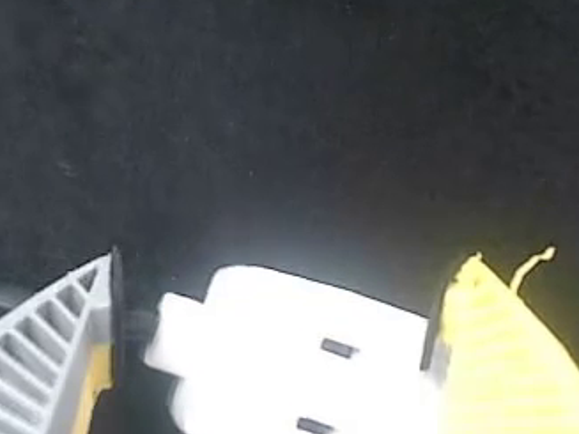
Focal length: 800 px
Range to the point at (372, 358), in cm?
around 13.3 cm
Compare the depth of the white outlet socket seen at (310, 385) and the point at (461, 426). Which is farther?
the white outlet socket seen at (310, 385)
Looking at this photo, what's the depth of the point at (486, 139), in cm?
around 16.3 cm
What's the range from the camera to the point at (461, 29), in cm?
around 16.2 cm
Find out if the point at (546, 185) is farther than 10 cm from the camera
yes
